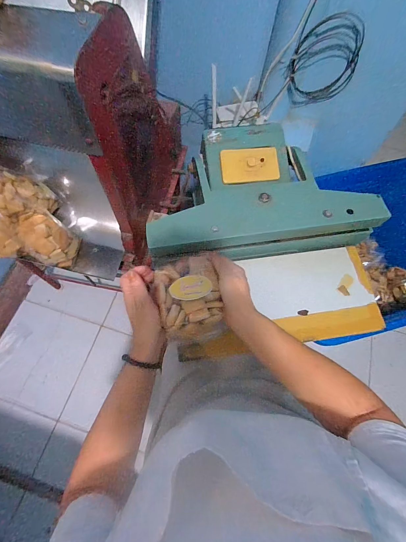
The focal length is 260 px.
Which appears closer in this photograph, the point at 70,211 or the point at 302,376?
the point at 302,376

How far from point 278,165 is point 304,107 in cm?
45.9

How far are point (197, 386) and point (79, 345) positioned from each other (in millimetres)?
799

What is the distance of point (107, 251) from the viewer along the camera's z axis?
737 millimetres

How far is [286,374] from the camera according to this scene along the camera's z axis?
0.377 metres

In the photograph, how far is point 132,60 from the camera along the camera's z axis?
45.3cm

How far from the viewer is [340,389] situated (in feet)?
1.135

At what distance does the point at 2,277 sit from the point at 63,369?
578mm

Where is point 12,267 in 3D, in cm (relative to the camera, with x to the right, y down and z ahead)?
(-97.0, -1.9, 129.6)

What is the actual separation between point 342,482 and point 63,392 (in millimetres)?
1143

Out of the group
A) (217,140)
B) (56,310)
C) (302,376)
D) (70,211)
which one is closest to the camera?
(302,376)

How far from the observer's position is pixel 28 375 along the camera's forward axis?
1.090 m

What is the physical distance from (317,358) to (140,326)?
262 millimetres

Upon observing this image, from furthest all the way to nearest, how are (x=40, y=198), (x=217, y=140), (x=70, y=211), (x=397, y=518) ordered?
(x=70, y=211)
(x=40, y=198)
(x=217, y=140)
(x=397, y=518)

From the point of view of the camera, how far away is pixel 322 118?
868mm

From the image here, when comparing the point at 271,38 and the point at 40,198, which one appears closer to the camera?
the point at 40,198

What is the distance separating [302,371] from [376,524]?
18.8cm

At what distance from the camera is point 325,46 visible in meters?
0.713

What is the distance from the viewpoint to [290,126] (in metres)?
0.906

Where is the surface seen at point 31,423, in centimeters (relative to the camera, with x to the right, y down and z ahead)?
(-68.0, 60.2, 100.1)

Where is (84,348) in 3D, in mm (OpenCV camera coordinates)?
(-527, 341, 1134)

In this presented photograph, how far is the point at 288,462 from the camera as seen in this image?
0.244m
